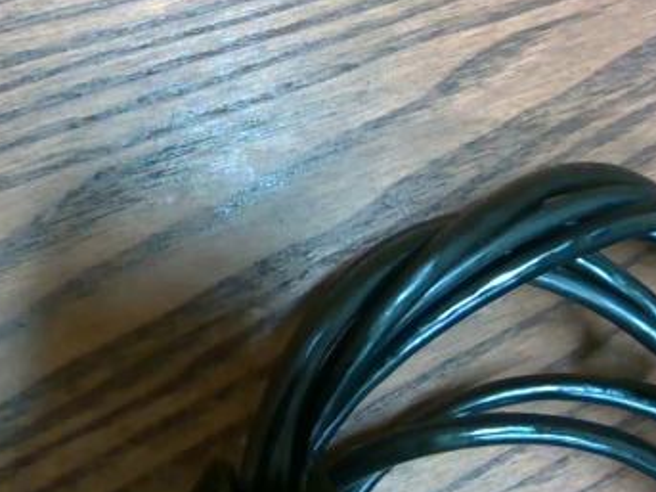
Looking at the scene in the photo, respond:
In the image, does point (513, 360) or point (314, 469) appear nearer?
point (314, 469)

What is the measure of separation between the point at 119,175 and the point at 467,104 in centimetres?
6.4

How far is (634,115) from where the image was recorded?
0.126 m

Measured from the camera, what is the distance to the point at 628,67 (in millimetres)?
126

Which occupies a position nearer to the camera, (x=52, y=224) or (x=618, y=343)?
(x=52, y=224)

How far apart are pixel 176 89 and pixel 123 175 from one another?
0.68 inches

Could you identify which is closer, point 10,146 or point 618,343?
point 10,146

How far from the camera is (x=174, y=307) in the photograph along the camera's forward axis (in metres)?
0.103

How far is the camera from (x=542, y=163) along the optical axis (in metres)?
0.121

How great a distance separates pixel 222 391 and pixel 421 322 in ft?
0.116

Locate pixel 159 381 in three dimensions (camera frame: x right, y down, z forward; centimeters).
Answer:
(-2.8, 2.3, 10.2)

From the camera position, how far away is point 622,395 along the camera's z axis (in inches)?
4.53

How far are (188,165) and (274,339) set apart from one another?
1.31 inches

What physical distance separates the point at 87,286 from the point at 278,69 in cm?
5.0

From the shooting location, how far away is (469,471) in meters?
0.114

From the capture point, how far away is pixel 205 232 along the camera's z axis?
0.345 ft

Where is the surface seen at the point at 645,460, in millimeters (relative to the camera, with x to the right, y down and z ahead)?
(57, 39, 115)

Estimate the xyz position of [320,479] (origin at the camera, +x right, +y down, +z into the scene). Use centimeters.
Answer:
(-0.1, 3.2, 8.3)

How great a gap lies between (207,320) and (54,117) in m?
0.042

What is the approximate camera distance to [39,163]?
0.326ft

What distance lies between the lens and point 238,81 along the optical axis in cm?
10.8
